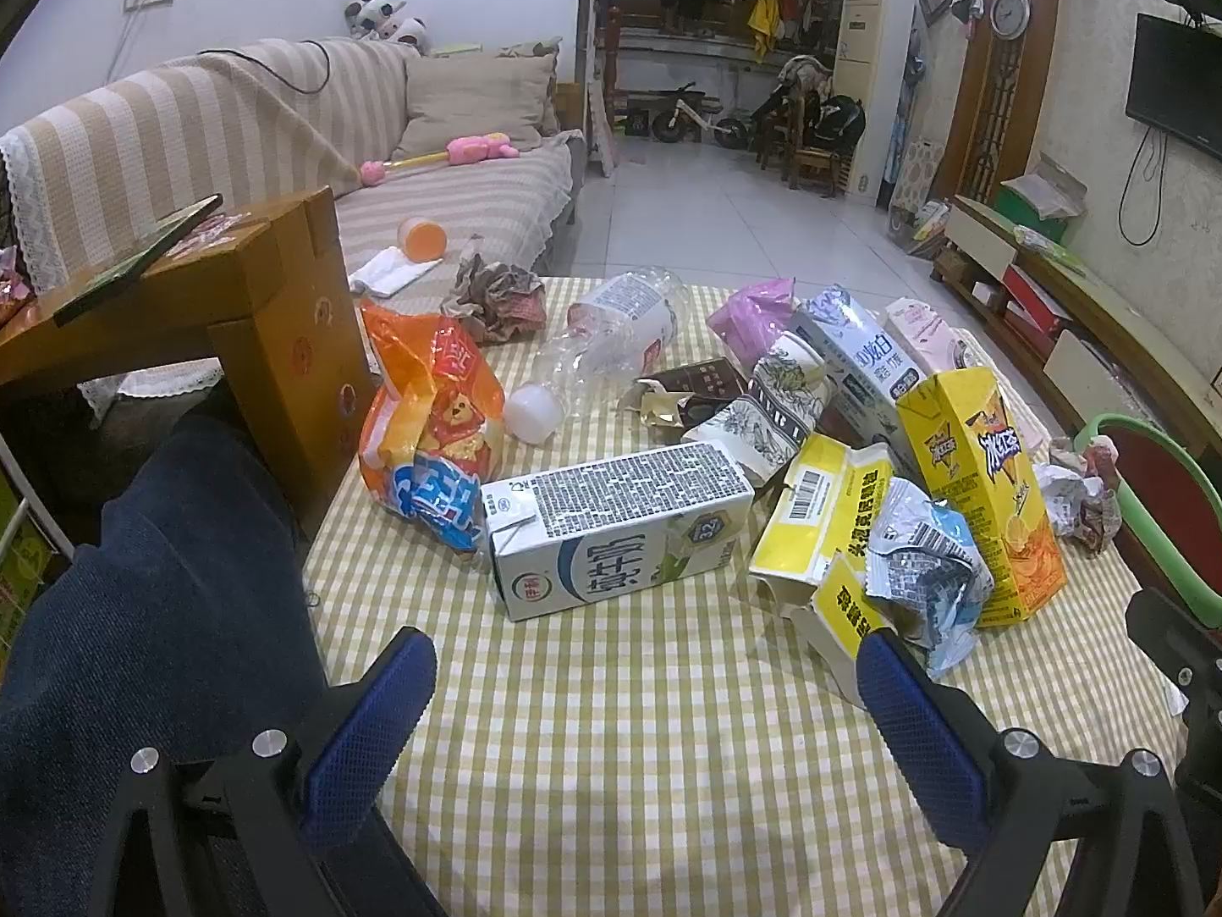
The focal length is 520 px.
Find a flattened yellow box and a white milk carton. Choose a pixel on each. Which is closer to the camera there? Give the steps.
Flattened yellow box: at (817, 512), depth: about 24.4 cm
White milk carton: at (617, 526), depth: about 20.0 cm
Comparison: 20.0 < 24.4
Answer: white milk carton
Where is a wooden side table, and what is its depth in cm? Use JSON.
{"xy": [223, 317], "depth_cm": 19.9}
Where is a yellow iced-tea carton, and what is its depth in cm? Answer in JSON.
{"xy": [986, 487], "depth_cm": 21.5}
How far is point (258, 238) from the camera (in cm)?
19.0
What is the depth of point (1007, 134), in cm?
148.2
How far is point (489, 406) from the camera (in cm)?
27.3
